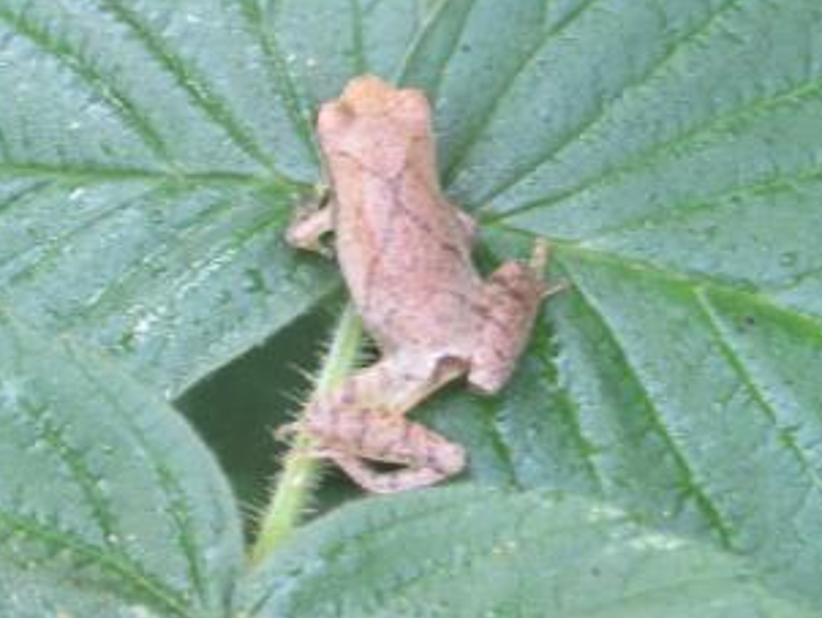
Operator: What's the physical length of the small brown frog near x=404, y=289?
Robot: 2.4 centimeters
Operator: the depth at the small brown frog near x=404, y=289?
A: 17.0 centimeters
B: 8.5 centimeters
C: 4.3 centimeters
D: 34.0 centimeters
Robot: A
